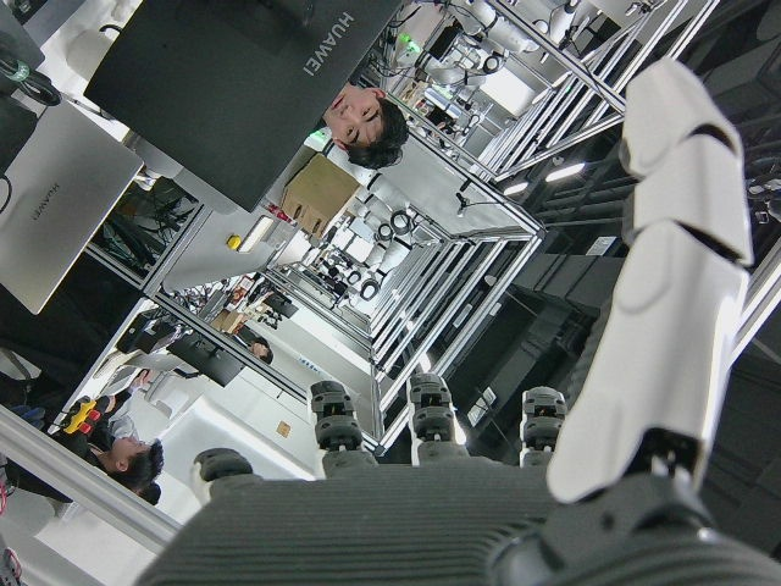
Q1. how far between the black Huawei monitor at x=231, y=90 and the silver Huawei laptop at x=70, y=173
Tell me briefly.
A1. About 13.3 inches apart.

